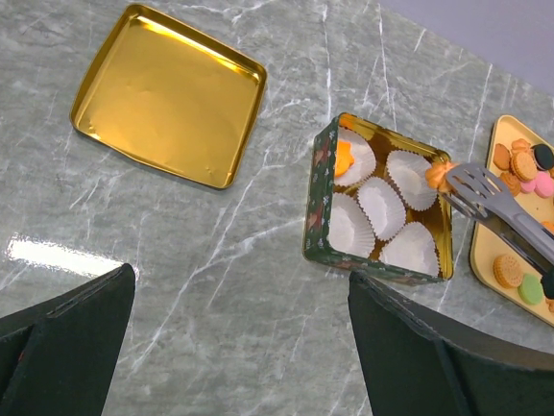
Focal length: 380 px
Width-wise, the yellow tray at (167, 95) comes in at 0.182 m.
The direct distance between the yellow tray at (167, 95) and the orange cookie at (507, 268) works out to 0.507 m.
As far as I can tell, the orange cookie at (507, 268) is 0.523 m from the camera.
